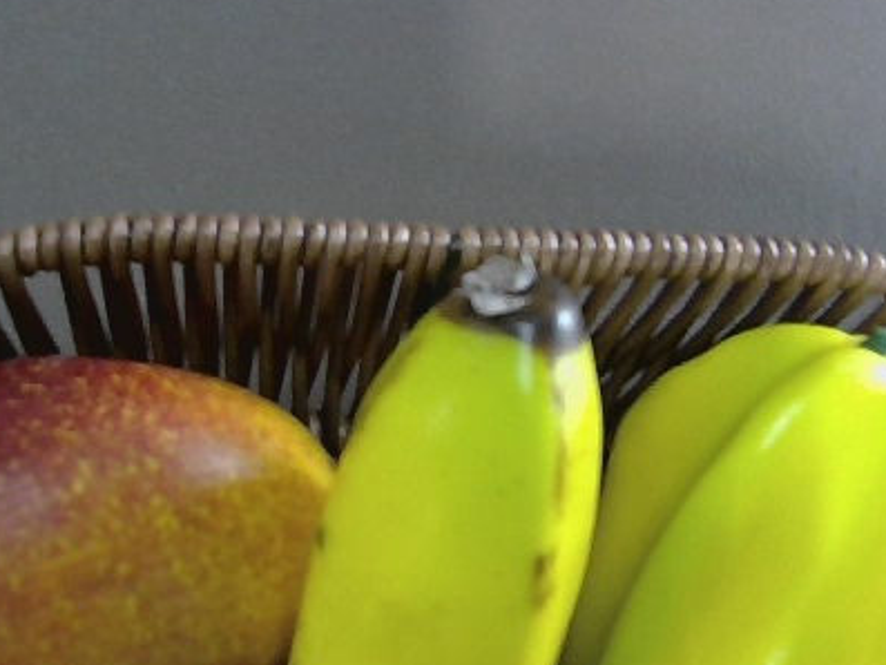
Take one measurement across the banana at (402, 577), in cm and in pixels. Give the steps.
Actual size ≈ 3.0 cm
Opposite edges: (313, 559), (568, 613)
Size in pixels = √((568 − 313)² + (613 − 559)²) = 261 px
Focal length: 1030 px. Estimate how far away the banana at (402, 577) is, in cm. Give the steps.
Depth = focal length × actual size / size in pixels = 1030 × 3.0 / 261 = 11.8 cm
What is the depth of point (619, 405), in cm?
19.2
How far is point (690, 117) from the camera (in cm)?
20.9
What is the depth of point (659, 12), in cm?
20.6
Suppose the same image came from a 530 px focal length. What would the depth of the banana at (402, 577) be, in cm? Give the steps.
Depth = focal length × actual size / size in pixels = 530 × 3.0 / 261 = 6.1 cm
